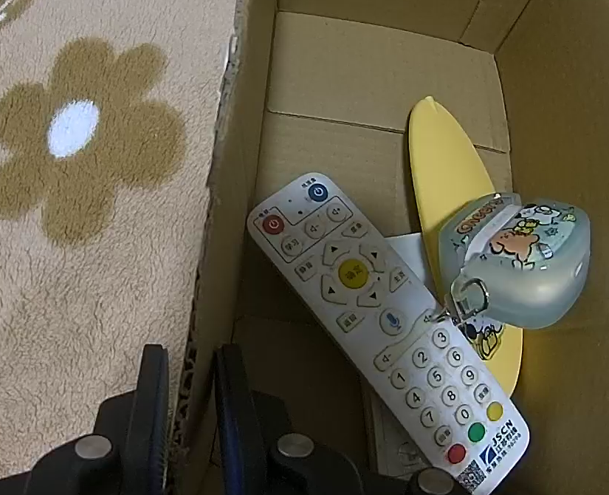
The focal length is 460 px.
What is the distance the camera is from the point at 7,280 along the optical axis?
18.3cm

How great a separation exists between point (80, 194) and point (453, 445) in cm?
19.6

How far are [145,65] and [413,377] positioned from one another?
19.9cm

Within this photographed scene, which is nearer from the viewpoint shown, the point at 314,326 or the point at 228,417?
the point at 228,417

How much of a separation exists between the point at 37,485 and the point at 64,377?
0.135 metres

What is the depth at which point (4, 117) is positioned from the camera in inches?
8.15

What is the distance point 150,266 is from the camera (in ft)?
0.628

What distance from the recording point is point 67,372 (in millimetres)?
176

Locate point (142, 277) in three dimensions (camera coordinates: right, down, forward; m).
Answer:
(-0.070, 0.013, 0.190)

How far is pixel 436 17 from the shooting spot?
0.727ft

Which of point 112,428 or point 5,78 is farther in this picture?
point 5,78

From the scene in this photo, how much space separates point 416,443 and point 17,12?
33.6 cm

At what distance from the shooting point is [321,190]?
18.0cm

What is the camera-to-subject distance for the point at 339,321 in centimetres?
16.3

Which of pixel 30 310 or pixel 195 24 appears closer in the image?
pixel 30 310

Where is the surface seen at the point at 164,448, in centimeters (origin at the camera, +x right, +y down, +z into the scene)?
(-2.6, 4.0, 8.0)

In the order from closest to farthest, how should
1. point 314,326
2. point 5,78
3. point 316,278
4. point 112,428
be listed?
point 112,428
point 316,278
point 314,326
point 5,78

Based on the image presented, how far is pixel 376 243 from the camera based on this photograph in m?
0.174

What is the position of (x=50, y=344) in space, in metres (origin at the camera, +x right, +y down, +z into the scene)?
(-0.112, 0.045, 0.178)

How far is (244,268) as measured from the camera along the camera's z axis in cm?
19.2

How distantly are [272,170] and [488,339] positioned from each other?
121mm

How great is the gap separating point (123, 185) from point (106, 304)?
0.057m

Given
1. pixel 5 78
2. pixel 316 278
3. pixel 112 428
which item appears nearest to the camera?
pixel 112 428
